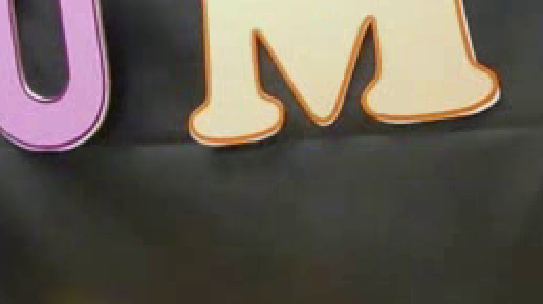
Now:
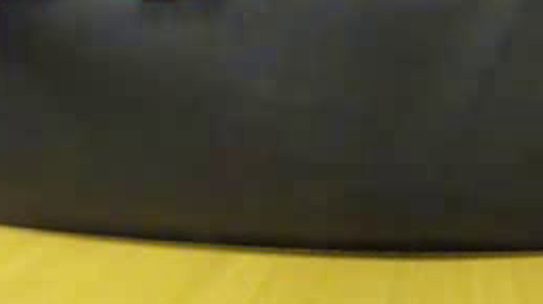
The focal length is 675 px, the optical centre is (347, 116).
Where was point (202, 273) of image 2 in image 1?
out of view
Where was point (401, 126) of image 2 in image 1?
[457, 260]
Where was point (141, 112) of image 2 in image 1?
[218, 249]
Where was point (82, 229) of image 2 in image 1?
out of view
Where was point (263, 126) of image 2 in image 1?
[329, 262]
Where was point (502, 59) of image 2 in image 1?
out of view
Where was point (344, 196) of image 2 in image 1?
out of view
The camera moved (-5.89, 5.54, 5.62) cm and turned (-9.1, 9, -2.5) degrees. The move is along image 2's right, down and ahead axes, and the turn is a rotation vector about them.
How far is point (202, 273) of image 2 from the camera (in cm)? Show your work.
In image 1: out of view, so can't triangulate
Depth ≈ 71.9 cm
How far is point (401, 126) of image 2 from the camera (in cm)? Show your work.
In image 1: (457, 260)
Lens distortion: too large to triangulate
Depth ≈ 73.1 cm
